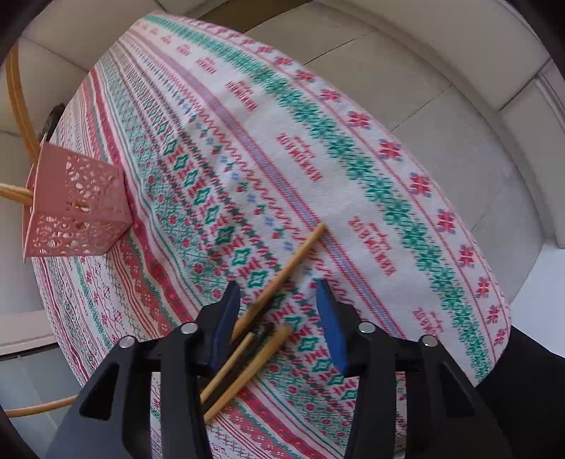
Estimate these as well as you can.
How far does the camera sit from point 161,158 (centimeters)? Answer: 15.2
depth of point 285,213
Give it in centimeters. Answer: 12.9
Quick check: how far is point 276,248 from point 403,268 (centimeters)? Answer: 7.6
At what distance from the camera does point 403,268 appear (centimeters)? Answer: 11.0
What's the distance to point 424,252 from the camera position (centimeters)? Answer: 10.6
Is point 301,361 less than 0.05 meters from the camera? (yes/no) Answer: No.
